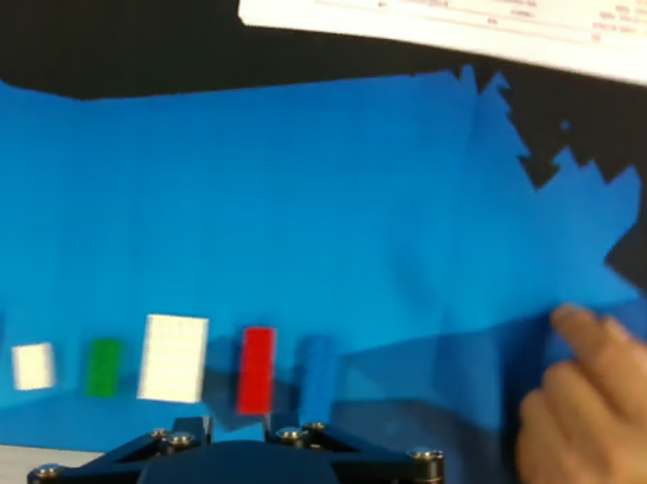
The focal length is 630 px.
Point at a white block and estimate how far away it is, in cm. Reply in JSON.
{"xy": [34, 355], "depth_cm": 35.0}
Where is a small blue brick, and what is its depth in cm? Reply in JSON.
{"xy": [322, 353], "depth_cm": 35.7}
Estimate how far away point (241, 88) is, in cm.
35.8
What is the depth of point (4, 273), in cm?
35.9
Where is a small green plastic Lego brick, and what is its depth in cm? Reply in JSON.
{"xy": [102, 381], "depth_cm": 35.0}
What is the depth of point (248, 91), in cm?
35.8
